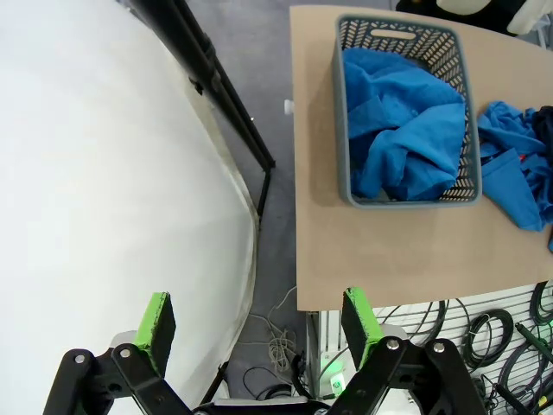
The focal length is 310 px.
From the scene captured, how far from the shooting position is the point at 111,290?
41.7cm

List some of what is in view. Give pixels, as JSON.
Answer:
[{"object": "black stand", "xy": [225, 87]}]

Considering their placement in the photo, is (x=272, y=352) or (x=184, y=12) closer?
(x=184, y=12)

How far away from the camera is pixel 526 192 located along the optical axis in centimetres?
47.5

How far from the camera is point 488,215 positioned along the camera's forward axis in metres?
0.54

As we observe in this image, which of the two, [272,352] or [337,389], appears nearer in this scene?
[337,389]

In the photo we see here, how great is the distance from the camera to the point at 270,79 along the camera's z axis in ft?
4.61

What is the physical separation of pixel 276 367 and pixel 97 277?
1.25m

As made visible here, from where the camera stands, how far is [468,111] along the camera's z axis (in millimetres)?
420

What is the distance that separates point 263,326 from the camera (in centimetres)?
142.4

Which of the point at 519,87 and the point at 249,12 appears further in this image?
the point at 249,12

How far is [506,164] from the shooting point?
1.566 ft

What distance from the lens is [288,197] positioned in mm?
1419

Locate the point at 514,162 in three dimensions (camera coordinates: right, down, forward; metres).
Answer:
(0.453, -0.090, 0.470)

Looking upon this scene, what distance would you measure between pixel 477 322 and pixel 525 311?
8.05 inches

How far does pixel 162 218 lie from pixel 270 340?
3.362 ft

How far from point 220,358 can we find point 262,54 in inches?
57.37

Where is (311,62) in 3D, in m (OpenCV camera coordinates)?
(0.066, -0.273, 0.539)
